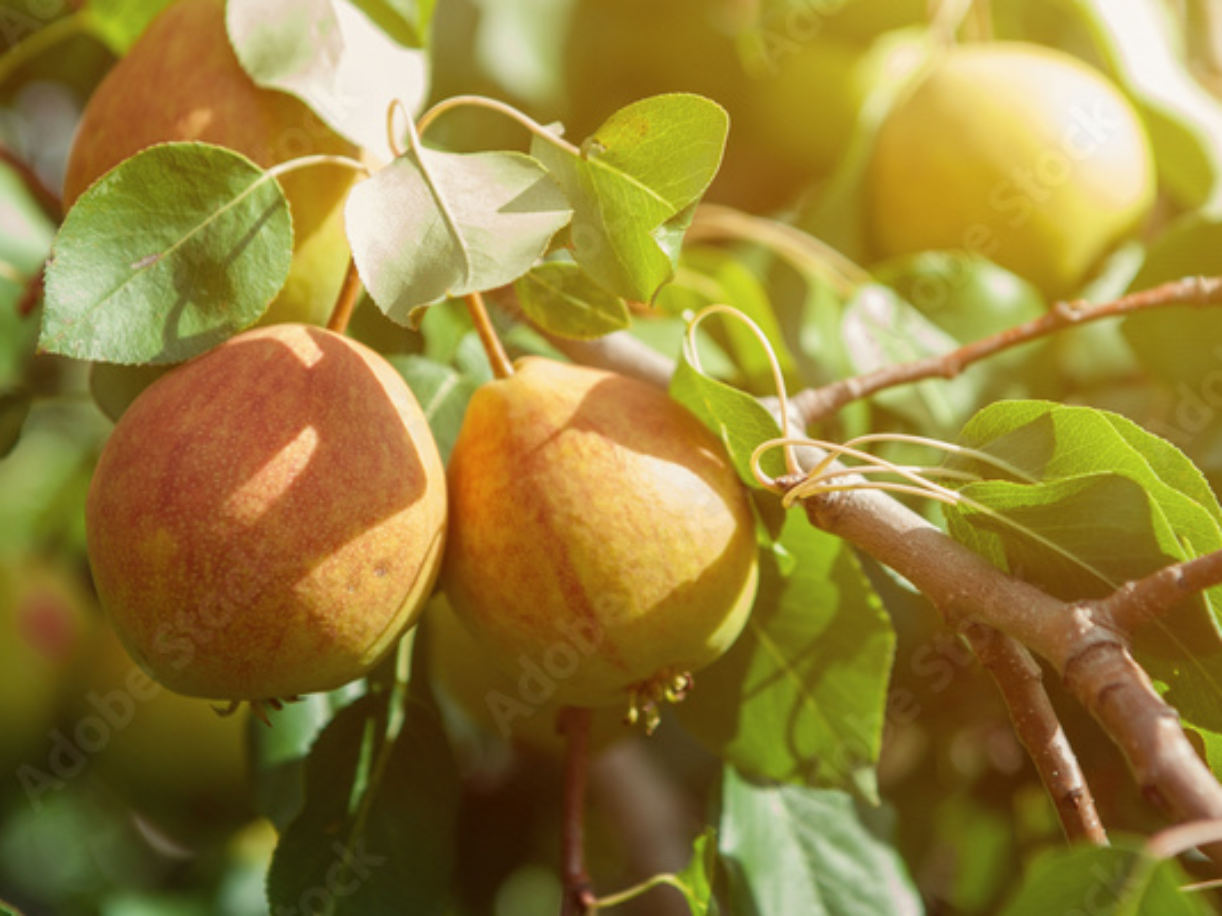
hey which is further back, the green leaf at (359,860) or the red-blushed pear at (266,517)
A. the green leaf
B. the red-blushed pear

A

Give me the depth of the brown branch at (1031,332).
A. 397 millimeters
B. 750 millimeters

A

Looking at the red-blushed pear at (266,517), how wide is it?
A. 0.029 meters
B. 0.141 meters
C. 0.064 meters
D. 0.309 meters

C

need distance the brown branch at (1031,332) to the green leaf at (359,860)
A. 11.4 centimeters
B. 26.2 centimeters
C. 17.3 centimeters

C

